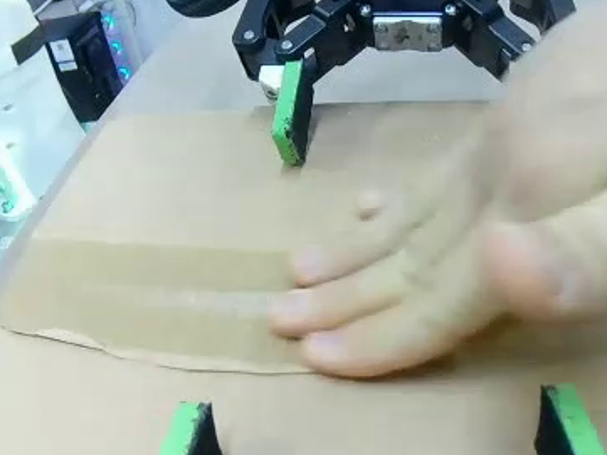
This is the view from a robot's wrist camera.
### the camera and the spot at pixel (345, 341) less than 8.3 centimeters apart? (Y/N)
N

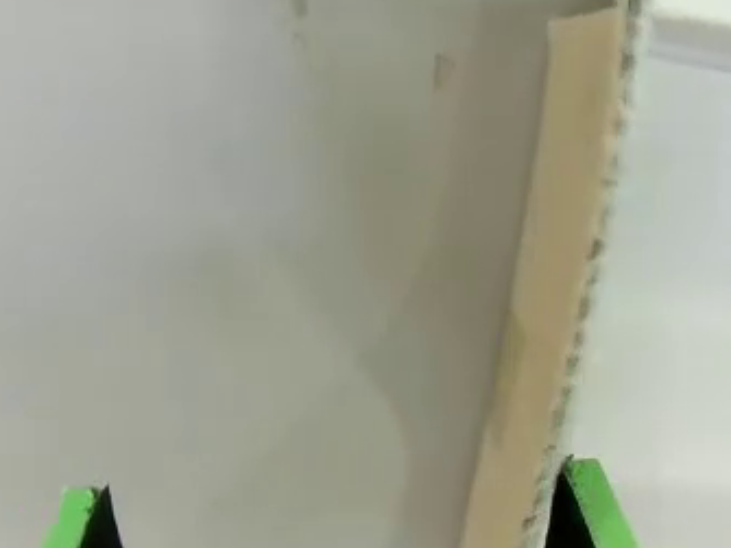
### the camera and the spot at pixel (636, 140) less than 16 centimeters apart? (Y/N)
N

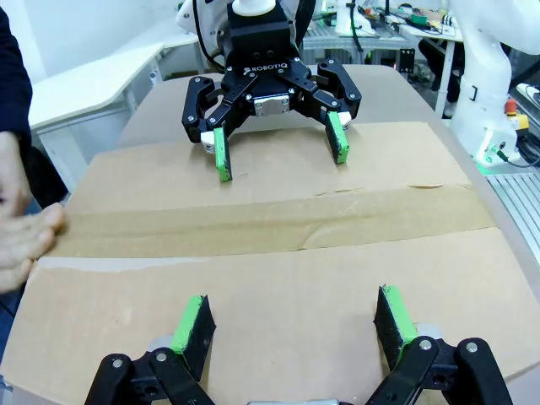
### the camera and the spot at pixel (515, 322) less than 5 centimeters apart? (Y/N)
N

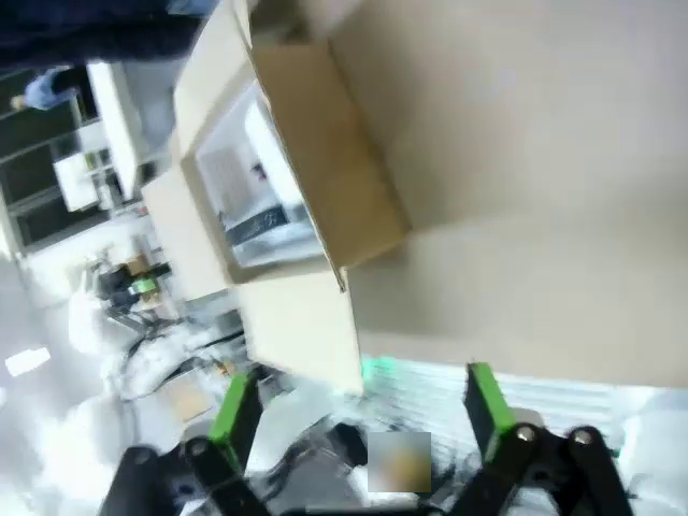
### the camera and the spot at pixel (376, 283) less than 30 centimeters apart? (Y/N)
N

